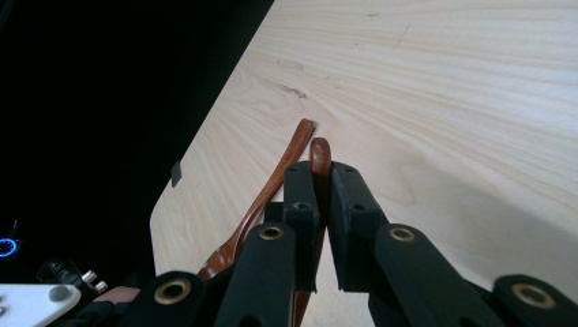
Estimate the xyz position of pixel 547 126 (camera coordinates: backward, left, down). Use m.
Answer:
(-0.120, -0.106, -0.015)

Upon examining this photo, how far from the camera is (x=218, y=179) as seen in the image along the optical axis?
0.325 meters

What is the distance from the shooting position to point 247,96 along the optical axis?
1.162ft

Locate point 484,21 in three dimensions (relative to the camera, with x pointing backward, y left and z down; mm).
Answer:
(-160, -106, -77)

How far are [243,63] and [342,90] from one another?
0.226m

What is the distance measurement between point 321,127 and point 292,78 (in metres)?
0.087

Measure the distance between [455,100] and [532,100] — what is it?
33mm

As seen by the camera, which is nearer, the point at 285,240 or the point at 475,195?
the point at 285,240

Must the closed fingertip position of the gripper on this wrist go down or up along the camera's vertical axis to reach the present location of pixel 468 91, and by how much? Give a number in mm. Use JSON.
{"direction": "up", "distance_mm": 43}

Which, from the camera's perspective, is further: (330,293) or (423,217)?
(330,293)

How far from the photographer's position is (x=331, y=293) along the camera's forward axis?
0.540ft

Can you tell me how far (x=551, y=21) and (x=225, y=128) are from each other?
304 millimetres

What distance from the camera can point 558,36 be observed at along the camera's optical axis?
0.130m

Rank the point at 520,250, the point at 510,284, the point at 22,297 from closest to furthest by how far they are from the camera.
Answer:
1. the point at 510,284
2. the point at 520,250
3. the point at 22,297

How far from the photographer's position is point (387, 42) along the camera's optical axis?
209 millimetres

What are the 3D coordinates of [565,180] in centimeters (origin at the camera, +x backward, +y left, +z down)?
(-11.0, -10.3, 0.6)

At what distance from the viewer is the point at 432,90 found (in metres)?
0.167

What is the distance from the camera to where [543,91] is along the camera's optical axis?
0.126m

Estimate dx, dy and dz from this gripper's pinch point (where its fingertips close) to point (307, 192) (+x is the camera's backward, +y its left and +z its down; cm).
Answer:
(2.7, 0.3, 0.2)

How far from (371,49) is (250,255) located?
20.1 centimetres

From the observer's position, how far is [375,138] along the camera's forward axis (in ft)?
0.606

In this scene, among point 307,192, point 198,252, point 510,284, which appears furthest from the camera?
point 198,252

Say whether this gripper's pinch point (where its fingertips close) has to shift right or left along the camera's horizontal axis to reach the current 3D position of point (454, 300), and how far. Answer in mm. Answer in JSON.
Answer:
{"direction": "right", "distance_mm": 19}

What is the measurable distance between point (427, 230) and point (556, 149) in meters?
0.060

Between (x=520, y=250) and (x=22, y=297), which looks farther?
(x=22, y=297)

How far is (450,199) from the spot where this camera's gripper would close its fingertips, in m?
0.072

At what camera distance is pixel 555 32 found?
0.432 ft
